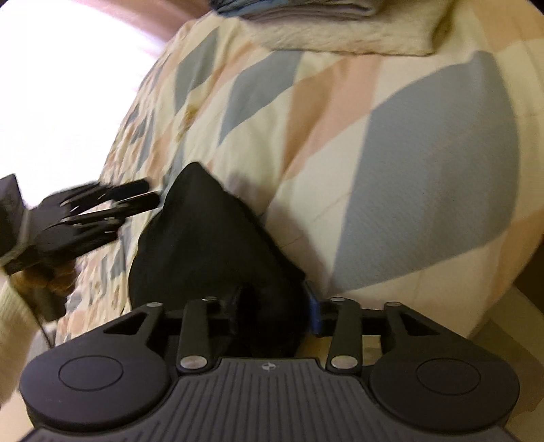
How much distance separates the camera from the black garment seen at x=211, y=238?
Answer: 188 millimetres.
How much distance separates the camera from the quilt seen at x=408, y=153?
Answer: 138 millimetres.
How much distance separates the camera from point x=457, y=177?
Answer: 116 millimetres.
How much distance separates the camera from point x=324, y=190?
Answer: 190 millimetres.
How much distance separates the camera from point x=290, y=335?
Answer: 139 millimetres.
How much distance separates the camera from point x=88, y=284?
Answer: 912 millimetres.
